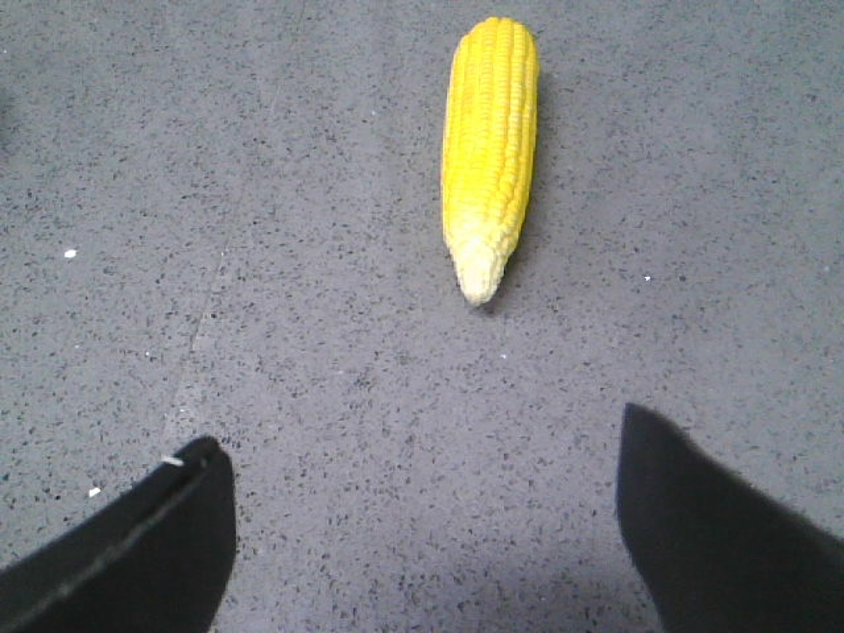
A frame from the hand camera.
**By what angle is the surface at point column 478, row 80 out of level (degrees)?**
16 degrees

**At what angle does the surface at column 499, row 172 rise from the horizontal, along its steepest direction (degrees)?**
17 degrees

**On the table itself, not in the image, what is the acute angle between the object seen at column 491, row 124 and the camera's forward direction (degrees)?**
7 degrees

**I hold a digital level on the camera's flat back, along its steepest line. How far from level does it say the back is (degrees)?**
32 degrees

